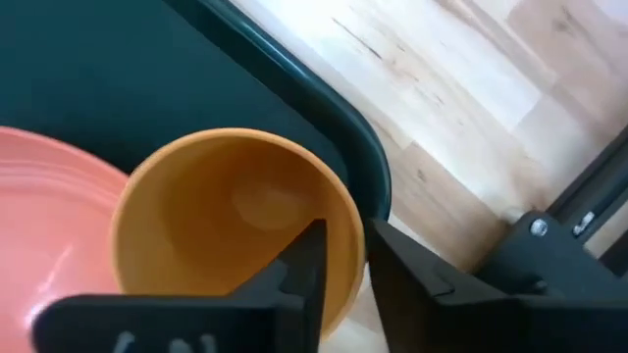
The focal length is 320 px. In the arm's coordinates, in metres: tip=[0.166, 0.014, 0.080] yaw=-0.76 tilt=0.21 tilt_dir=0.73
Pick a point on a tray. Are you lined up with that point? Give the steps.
Tray: at (324, 126)
Spot straight below the gripper: (349, 234)
Offset right in the picture ≈ -0.005 m
Offset up in the picture ≈ 0.038 m
Picture right, in the arm's axes = (cos(yaw), sin(yaw)) = (cos(-0.76), sin(-0.76)) = (0.725, -0.689)
Picture up, in the arm's axes = (-sin(yaw), cos(yaw)) = (0.689, 0.725)
Move = offset right · picture right + offset up · picture up = -0.005 · (0.725, -0.689) + 0.038 · (0.689, 0.725) = (0.023, 0.031) m
Goal = tip + move = (0.166, 0.014) + (0.023, 0.031) = (0.189, 0.045) m
Length of the move = √(0.023² + 0.031²) = 0.039 m
Lined up (within 0.02 m)? 0.039 ≥ 0.02, so no
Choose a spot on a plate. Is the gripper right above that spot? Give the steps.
Plate: at (44, 211)
Spot straight below the gripper: (349, 234)
Offset right in the picture ≈ -0.171 m
Offset up in the picture ≈ -0.012 m (measured in the arm's xy plane; from this camera angle, the point appears above the landing spot)
Picture right, in the arm's axes = (cos(yaw), sin(yaw)) = (cos(-0.76), sin(-0.76)) = (0.725, -0.689)
Picture up, in the arm's axes = (-sin(yaw), cos(yaw)) = (0.689, 0.725)
Move = offset right · picture right + offset up · picture up = -0.171 · (0.725, -0.689) + (-0.012) · (0.689, 0.725) = (-0.132, 0.109) m
Goal = tip + move = (0.166, 0.014) + (-0.132, 0.109) = (0.034, 0.123) m
Length of the move = √((-0.132)² + 0.109²) = 0.171 m
Lined up (within 0.02 m)? 0.171 ≥ 0.02, so no
